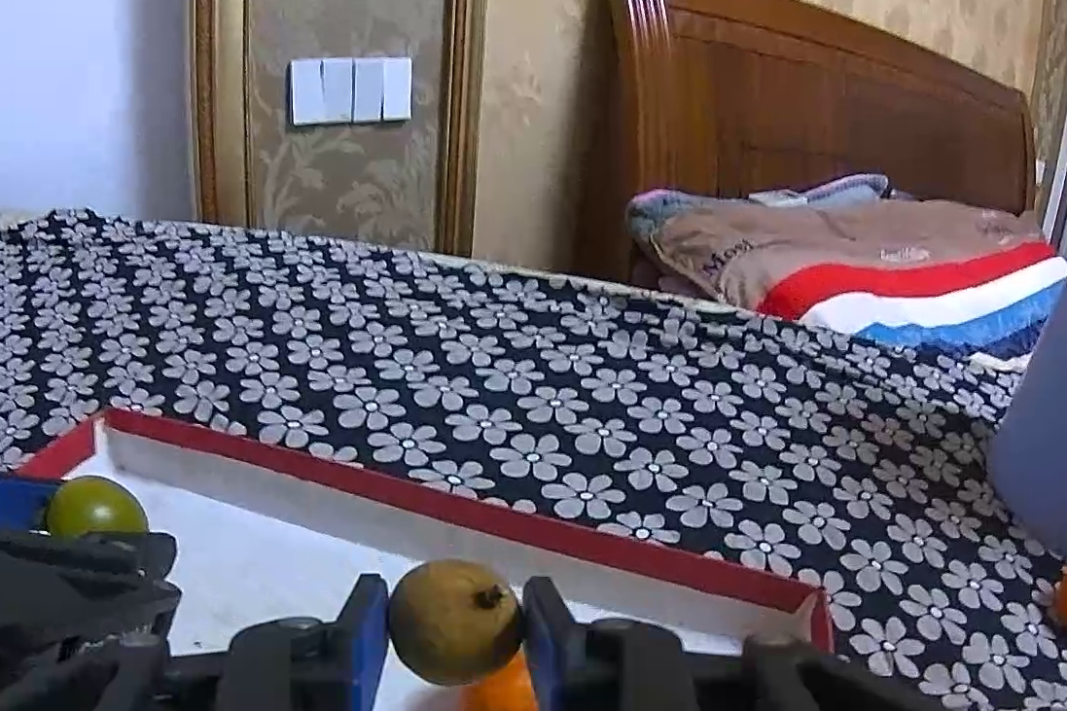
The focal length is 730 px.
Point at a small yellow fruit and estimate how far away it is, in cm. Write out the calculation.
Position in the image: (452, 608)
Opposite edges: (445, 559), (463, 683)
Size in pixels = √((463 - 445)² + (683 - 559)²) = 125 px
Physical size ≈ 2.5 cm
Distance = focal length × physical size / size in pixels = 730 × 2.5 / 125 = 14.6 cm
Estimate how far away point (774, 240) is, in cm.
96.3
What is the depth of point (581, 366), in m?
0.448
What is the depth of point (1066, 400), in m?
0.307
